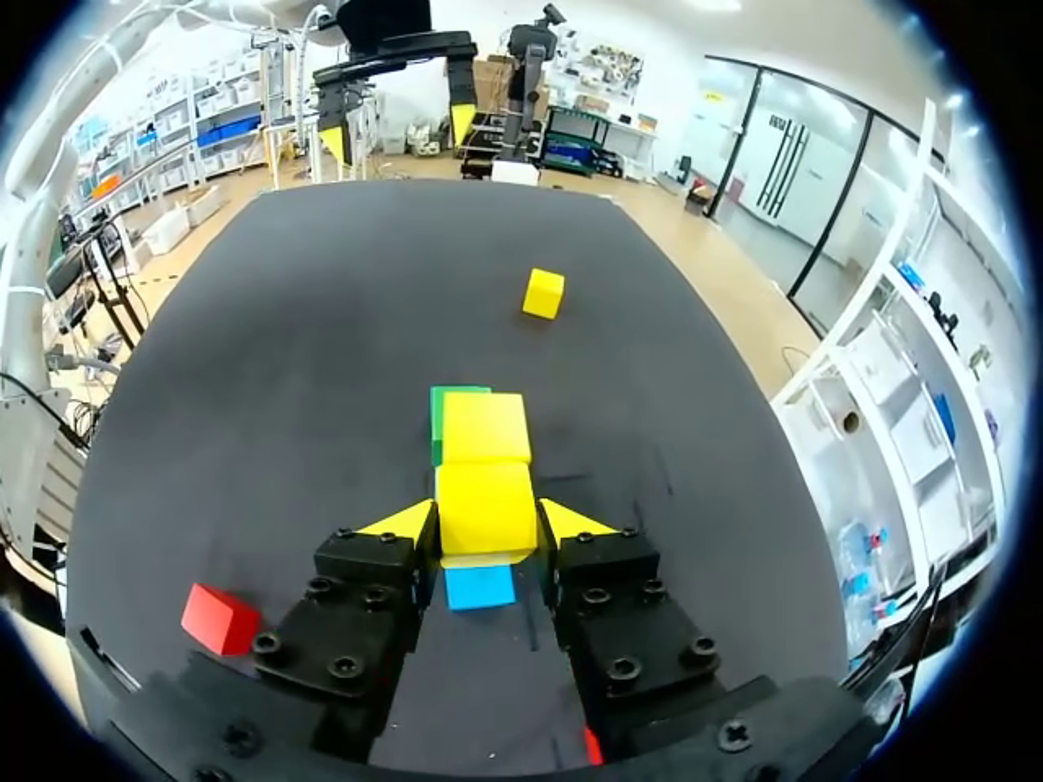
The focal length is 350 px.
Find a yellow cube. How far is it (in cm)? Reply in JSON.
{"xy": [545, 292], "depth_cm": 29.2}
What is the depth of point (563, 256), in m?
0.390
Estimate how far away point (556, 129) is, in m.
3.226
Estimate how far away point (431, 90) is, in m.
2.757
